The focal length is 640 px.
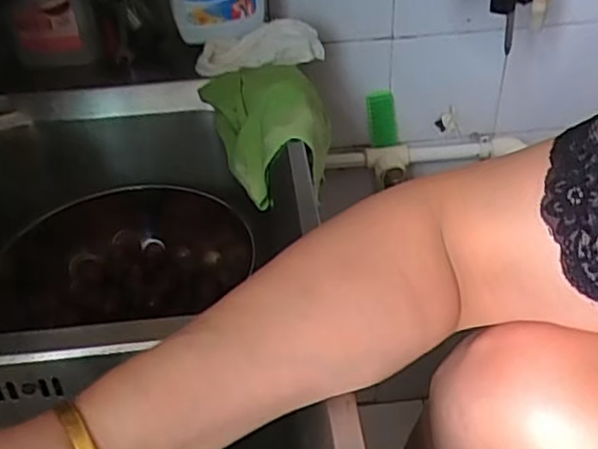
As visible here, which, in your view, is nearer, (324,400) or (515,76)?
(324,400)

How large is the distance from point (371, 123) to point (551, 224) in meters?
0.589

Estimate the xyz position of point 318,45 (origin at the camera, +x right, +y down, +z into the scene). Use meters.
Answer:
(0.022, -0.200, 0.717)

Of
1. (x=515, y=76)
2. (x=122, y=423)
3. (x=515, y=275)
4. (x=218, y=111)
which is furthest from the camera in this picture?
(x=515, y=76)

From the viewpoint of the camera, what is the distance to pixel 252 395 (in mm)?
301

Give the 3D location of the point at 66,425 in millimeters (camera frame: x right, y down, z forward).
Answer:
(-95, 82, 263)

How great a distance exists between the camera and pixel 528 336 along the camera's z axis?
1.170 feet

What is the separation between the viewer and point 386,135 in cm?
90.0

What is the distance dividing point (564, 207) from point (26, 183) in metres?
0.525

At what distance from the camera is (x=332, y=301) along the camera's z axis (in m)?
0.319

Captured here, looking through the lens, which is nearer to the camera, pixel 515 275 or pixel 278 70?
pixel 515 275

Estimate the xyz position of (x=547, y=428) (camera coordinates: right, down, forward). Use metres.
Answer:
(0.129, 0.106, 0.332)

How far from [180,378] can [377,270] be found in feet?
0.373

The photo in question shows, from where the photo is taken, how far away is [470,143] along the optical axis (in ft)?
2.886

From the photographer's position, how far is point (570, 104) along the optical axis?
0.859m

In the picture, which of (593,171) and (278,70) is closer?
(593,171)

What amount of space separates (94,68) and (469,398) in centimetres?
56.6

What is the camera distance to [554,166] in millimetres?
309

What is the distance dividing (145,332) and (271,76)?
0.325 metres

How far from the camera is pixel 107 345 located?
16.25 inches

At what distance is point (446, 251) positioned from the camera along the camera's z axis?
0.341 meters

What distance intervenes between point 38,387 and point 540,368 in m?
0.313

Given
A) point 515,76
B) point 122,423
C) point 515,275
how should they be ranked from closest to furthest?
point 122,423, point 515,275, point 515,76
